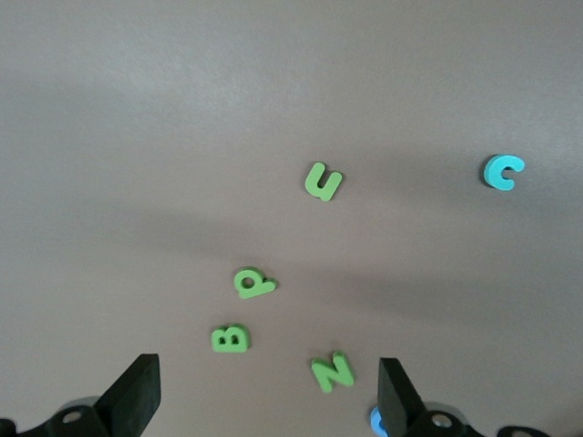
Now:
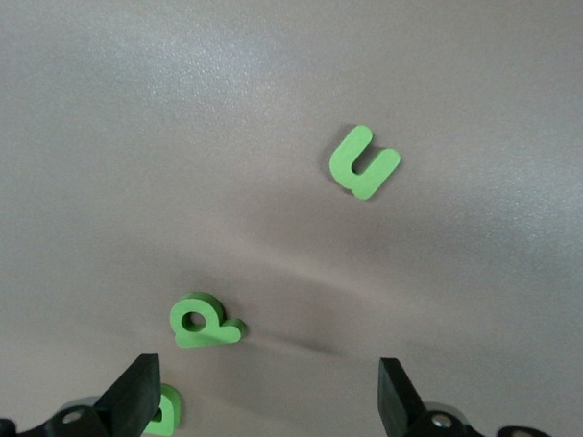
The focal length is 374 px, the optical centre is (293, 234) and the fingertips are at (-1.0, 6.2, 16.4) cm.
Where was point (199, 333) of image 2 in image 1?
[252, 289]
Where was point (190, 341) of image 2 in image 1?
[248, 294]
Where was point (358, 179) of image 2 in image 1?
[322, 190]
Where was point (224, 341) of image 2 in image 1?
[266, 291]
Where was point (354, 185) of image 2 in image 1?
[321, 194]
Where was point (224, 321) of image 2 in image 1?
[265, 280]
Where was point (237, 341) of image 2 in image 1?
[274, 289]
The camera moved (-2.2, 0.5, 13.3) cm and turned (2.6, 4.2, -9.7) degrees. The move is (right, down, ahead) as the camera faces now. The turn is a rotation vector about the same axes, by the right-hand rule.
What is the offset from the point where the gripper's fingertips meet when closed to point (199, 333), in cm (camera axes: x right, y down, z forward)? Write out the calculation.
Match in image 1: (252, 289)
Lens distortion: small
Without the rotation = (252, 289) rotated by (-2.6, -4.2, 9.7) degrees = (213, 297)
Disparity in y = 297 - 333 = -36 px
Pixels from centre = 297 - 234 = 63 px
Depth = (focal length * move down - pixels from centre * move ahead) / disparity = (374 * 0.5 - 63 * 13.3) / (-36) = (187 - 837.9) / (-36) = -650.9 / (-36) = 18.1 cm
Right of the camera = (x - centre x) * depth / focal length = (199 - 293) * 18.1 / 374 = -4.5 cm
Down from the camera = (y - centre y) * depth / focal length = (333 - 234) * 18.1 / 374 = 4.8 cm
From the fingertips = (right, down, depth) - fingertips = (-4.5, 4.8, 18.1) - (-1.0, 6.2, 16.4) = (-3.5, -1.4, 1.7) cm
If I closed now, would that point be between the fingertips? no
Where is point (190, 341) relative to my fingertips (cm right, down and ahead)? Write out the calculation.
Match in image 1: (248, 294)
Lens distortion: small
Without the rotation = (248, 294) rotated by (-2.6, -4.2, 9.7) degrees = (208, 301)
Disparity in y = 301 - 341 = -40 px
Pixels from centre = 301 - 234 = 67 px
Depth = (focal length * move down - pixels from centre * move ahead) / disparity = (374 * 0.5 - 67 * 13.3) / (-40) = (187 - 891.1) / (-40) = -704.1 / (-40) = 17.6 cm
Right of the camera = (x - centre x) * depth / focal length = (190 - 293) * 17.6 / 374 = -4.8 cm
Down from the camera = (y - centre y) * depth / focal length = (341 - 234) * 17.6 / 374 = 5.0 cm
From the fingertips = (right, down, depth) - fingertips = (-4.8, 5.0, 17.6) - (-1.0, 6.2, 16.4) = (-3.8, -1.2, 1.2) cm
If I closed now, would that point be between the fingertips? maybe
